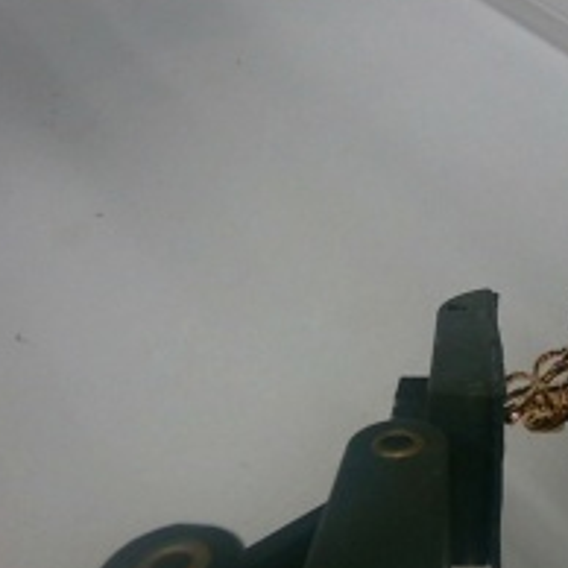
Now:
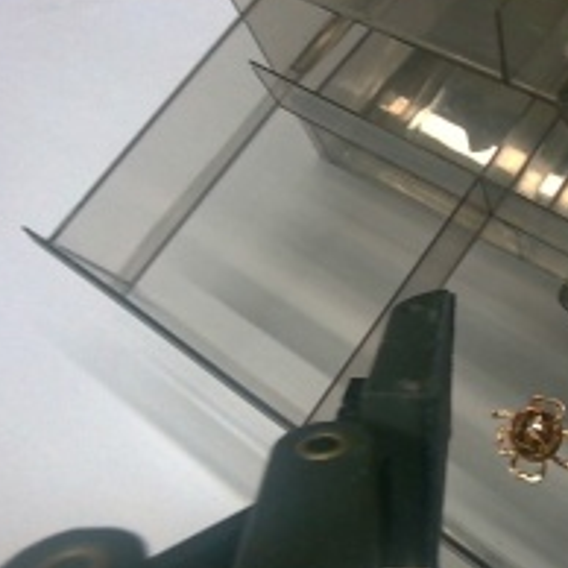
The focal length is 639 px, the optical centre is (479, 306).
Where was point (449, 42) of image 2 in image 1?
out of view
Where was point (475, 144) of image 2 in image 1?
out of view
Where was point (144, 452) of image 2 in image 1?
[462, 8]
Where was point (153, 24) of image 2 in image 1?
out of view
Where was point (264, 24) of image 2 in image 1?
out of view
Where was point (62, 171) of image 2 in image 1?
out of view
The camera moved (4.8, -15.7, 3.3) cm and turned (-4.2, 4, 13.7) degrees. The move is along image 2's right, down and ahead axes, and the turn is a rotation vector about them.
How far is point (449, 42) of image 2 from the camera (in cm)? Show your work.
Same point in image 1: out of view, so can't triangulate
Estimated depth ≈ 12.4 cm
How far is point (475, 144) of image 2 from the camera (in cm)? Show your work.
Same point in image 1: out of view, so can't triangulate
Estimated depth ≈ 20.9 cm
